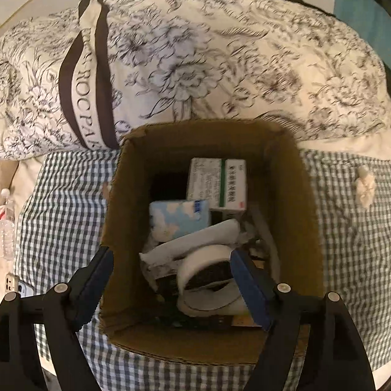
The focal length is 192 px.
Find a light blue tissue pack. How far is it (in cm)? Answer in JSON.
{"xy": [179, 219], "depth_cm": 22.5}
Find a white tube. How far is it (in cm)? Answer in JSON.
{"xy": [194, 242], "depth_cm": 20.6}
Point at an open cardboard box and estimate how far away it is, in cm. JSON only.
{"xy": [300, 189], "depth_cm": 19.1}
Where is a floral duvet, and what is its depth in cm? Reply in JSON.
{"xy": [210, 58], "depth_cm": 28.5}
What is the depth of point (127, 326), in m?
0.19
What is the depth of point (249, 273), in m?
0.08
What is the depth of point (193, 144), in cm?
25.7
